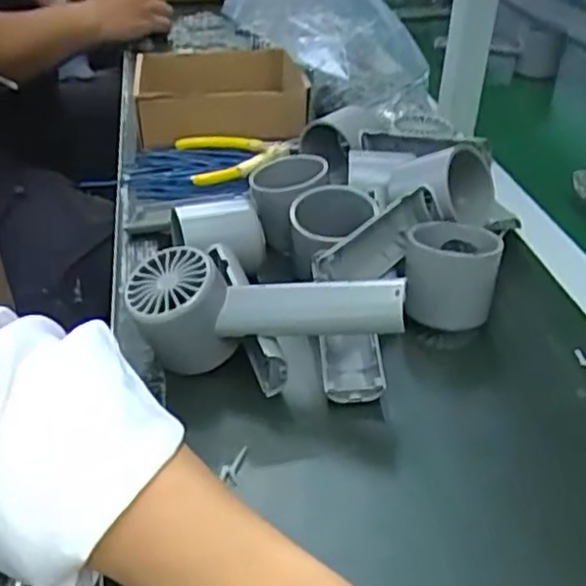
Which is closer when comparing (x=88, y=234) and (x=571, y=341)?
(x=571, y=341)

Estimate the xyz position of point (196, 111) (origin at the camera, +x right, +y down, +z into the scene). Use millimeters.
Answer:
(-90, -169, 664)

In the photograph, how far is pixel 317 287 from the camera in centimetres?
39.1

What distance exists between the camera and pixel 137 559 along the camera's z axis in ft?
0.91

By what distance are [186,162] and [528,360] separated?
35.4 centimetres

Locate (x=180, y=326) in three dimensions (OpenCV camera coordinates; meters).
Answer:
(-0.062, 0.018, 0.389)

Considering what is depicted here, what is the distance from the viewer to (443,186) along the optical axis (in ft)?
1.54

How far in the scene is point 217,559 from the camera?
27.2cm

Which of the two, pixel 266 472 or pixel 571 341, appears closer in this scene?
pixel 266 472

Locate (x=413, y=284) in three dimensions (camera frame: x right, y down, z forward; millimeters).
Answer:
(75, -5, 441)

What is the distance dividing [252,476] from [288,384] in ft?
0.20

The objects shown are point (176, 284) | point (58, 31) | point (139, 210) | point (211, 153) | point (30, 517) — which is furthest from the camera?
point (58, 31)

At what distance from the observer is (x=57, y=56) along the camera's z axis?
0.86 metres

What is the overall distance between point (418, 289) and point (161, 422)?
190 mm

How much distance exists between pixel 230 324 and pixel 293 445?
7.5 centimetres

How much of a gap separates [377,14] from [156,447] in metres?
0.53

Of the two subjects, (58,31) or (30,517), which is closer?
(30,517)

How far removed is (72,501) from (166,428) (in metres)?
0.06

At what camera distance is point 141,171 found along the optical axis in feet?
2.08

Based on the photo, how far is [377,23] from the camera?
0.71m

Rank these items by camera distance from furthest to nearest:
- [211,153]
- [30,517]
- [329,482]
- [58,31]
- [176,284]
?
[58,31], [211,153], [176,284], [329,482], [30,517]

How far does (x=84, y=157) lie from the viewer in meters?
1.14

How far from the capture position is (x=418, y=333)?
447 millimetres
